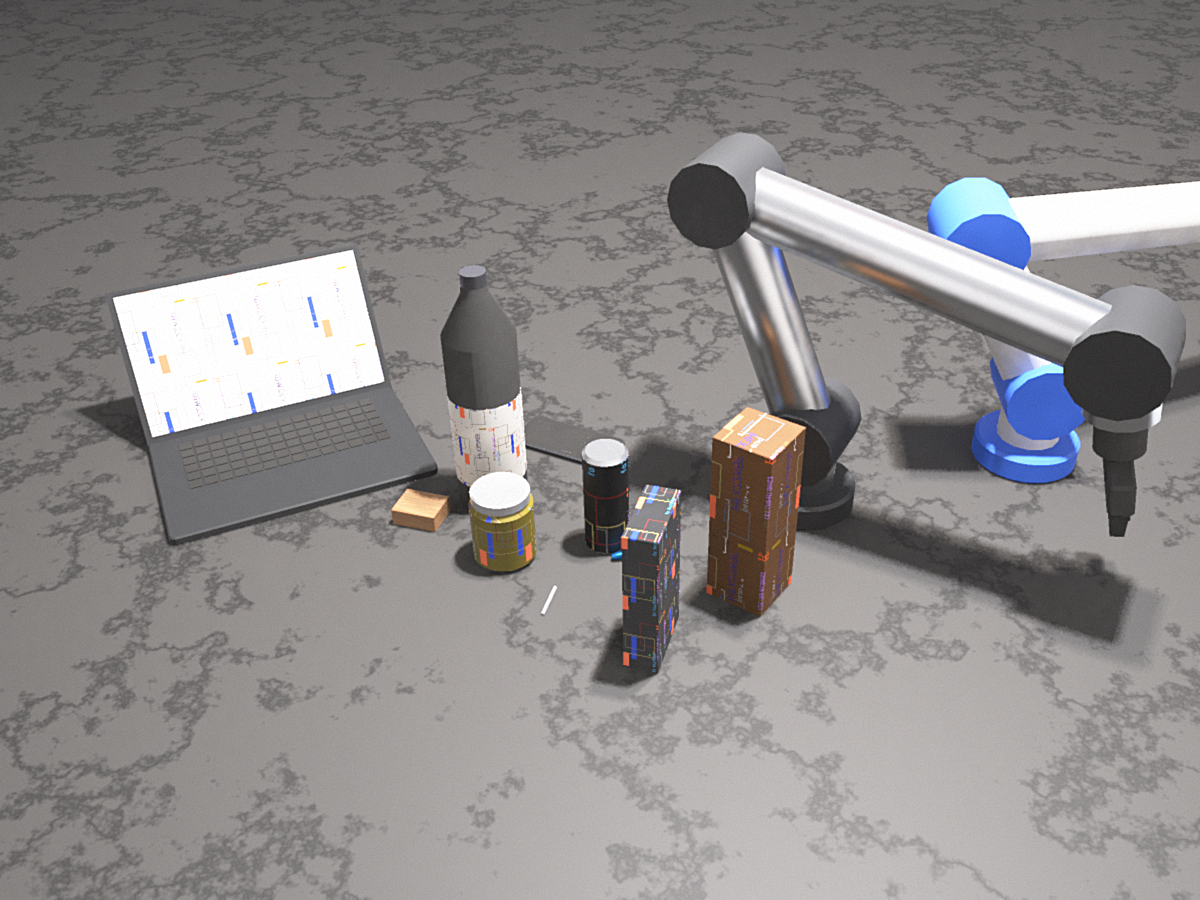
### Does the camera see the jar at pixel [502, 522] at a greater distance than the phone at pixel [560, 438]? (Y/N)
N

### How much distance separates the camera from the can at pixel [605, 494]?
I'd say 4.2 ft.

### Which of pixel [362, 371] and the bottle at pixel [482, 385] is at the greater distance from the camera?
Pixel [362, 371] is further.

### Is it more than 5 ft from the camera to pixel [310, 741]? (Y/N)
N

